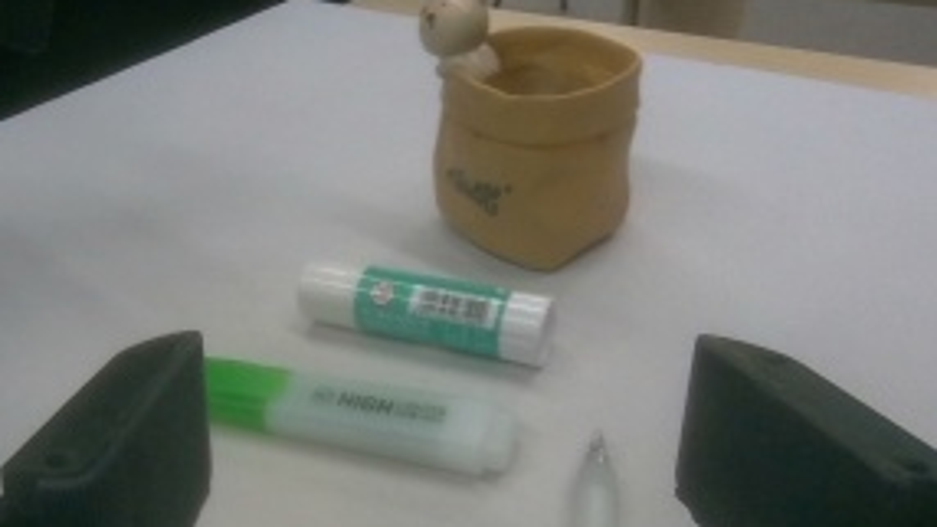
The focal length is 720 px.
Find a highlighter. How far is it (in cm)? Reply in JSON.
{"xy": [420, 427], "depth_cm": 22.3}
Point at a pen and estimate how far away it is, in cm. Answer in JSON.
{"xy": [594, 495], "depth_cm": 20.3}
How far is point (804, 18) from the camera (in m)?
2.300
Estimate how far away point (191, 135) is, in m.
0.456
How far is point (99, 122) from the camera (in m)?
0.491
